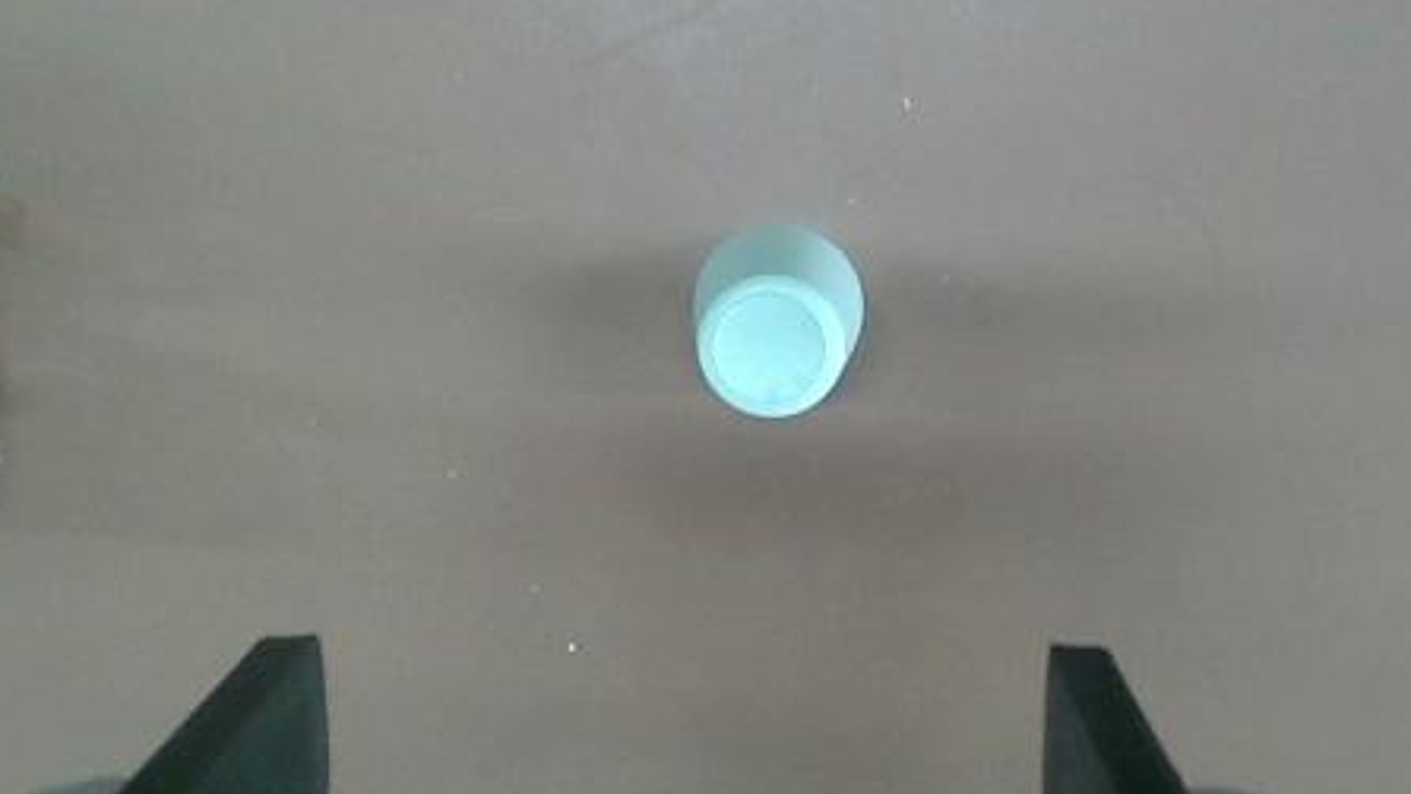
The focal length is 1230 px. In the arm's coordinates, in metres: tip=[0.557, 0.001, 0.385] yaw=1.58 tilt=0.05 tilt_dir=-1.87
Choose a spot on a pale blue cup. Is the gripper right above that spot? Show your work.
Pale blue cup: at (776, 289)
Spot straight below the gripper: (778, 303)
Offset right in the image: about -0.001 m
Offset up in the image: about 0.005 m
Image right, in the arm's axes = (cos(yaw), sin(yaw)) = (cos(1.58), sin(1.58)) = (-0.009, 1.000)
Image up, in the arm's axes = (-sin(yaw), cos(yaw)) = (-1.000, -0.009)
Move = offset right * image right + offset up * image up = -0.001 * (-0.009, 1.000) + 0.005 * (-1.000, -0.009) = (-0.005, -0.001) m
New position = tip + move = (0.557, 0.001) + (-0.005, -0.001) = (0.552, 0.000) m
Distance to move = sqrt((-0.005)^2 + (-0.001)^2) = 0.005 m
Lined up (within 0.02 m)? 0.005 < 0.02, so yes
